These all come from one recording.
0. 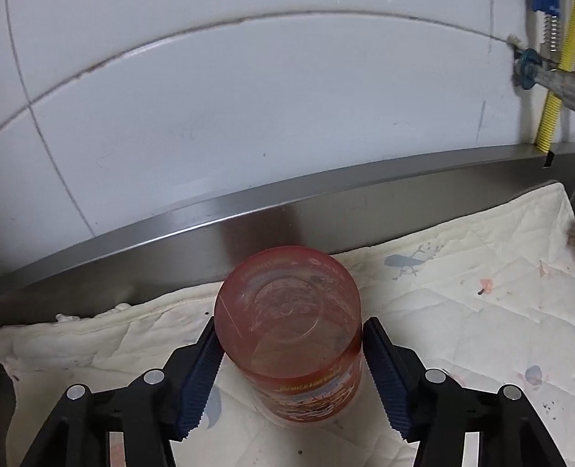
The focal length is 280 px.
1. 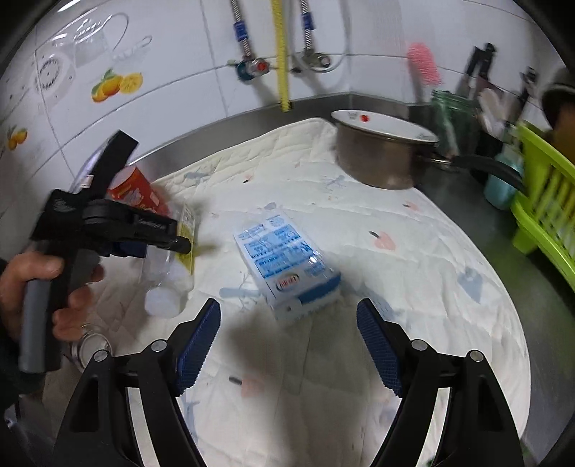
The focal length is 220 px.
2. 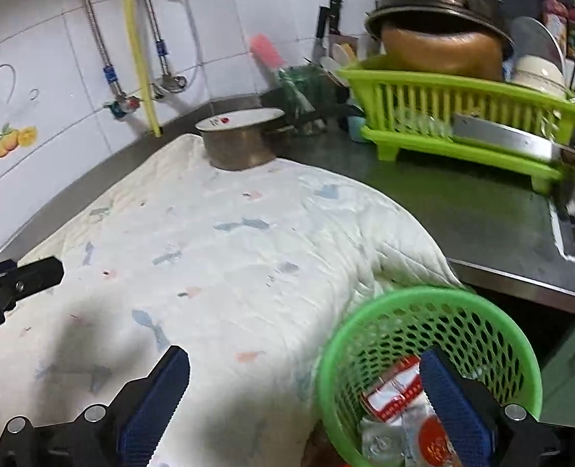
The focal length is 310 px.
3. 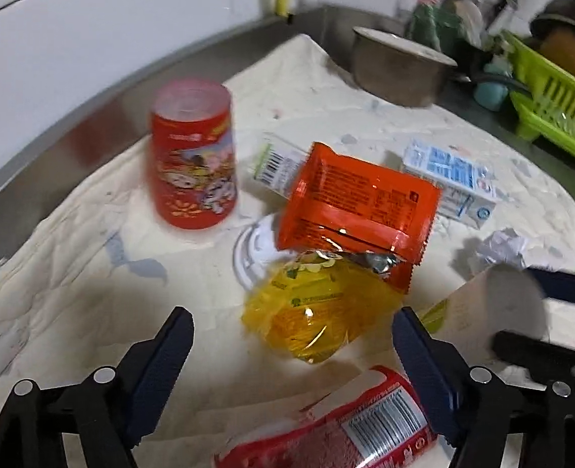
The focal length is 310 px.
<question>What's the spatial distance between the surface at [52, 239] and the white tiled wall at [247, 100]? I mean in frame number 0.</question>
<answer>171mm</answer>
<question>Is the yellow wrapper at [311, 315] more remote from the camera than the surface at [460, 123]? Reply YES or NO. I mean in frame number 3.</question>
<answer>NO</answer>
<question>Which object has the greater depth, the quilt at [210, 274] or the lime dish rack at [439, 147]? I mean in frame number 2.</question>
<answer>the lime dish rack</answer>
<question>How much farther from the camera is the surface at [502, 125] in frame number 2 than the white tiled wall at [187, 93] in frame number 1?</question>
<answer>85mm</answer>
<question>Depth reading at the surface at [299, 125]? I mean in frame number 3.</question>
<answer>382mm</answer>
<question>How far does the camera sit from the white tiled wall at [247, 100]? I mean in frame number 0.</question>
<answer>146mm</answer>
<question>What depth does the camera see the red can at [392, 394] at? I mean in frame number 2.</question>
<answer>394mm</answer>
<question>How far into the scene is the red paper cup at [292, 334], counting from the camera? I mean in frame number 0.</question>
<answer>92mm</answer>
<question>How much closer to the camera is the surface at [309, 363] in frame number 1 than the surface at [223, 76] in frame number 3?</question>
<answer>163mm</answer>
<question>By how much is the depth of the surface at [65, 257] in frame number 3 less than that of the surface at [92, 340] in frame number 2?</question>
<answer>145mm</answer>
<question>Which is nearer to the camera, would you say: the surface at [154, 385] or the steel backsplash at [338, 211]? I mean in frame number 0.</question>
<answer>the surface at [154, 385]</answer>
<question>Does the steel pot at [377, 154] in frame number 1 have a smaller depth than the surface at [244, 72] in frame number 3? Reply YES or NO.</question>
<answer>YES</answer>
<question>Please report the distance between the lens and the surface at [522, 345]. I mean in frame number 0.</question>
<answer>171mm</answer>
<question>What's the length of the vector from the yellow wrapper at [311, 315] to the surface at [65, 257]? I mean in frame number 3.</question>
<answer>182mm</answer>
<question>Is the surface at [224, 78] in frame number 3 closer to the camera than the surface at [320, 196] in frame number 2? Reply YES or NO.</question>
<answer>YES</answer>
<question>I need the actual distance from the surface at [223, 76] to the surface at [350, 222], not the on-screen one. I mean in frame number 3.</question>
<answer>245mm</answer>
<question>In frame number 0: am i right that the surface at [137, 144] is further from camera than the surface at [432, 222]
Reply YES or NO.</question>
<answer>NO</answer>
